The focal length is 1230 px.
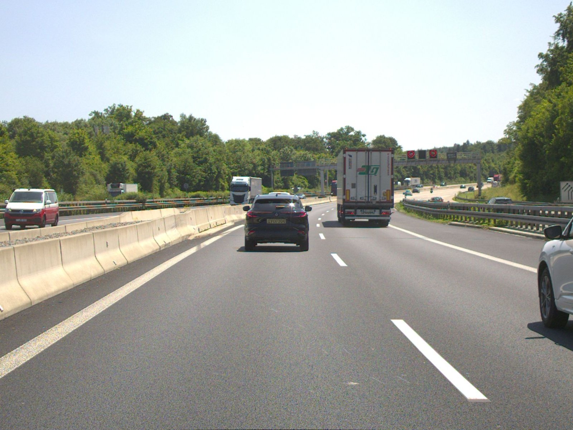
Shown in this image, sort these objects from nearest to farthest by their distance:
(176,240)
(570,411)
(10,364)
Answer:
(570,411) < (10,364) < (176,240)

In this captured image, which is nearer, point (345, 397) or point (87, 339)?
point (345, 397)

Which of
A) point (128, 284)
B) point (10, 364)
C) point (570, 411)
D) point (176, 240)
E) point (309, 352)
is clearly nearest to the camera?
point (570, 411)

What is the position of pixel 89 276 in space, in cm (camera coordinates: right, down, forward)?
(-337, 105, 2101)

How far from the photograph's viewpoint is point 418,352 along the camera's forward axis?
12.2 meters

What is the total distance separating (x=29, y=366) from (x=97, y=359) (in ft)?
2.36

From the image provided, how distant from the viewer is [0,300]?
48.5ft

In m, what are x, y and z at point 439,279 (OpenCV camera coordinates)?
(2.83, 1.19, 22.79)

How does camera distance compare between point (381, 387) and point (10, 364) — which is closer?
point (381, 387)

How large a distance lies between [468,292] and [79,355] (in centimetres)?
937

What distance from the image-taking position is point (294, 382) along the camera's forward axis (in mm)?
10163

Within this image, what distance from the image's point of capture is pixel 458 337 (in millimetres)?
13446

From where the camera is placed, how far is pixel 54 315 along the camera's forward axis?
611 inches

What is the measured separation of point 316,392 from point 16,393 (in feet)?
7.59

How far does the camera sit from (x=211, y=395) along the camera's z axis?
9381mm

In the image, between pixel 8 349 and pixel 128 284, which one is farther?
pixel 128 284

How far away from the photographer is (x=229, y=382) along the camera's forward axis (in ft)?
33.5

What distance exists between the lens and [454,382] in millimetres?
10139

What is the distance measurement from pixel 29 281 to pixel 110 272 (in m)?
6.43

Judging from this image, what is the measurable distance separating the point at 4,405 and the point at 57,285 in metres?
9.51

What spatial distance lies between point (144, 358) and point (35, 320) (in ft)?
12.0

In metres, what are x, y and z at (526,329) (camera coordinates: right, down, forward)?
(2.82, 1.33, 14.44)

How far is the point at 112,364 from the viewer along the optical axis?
11.0 metres
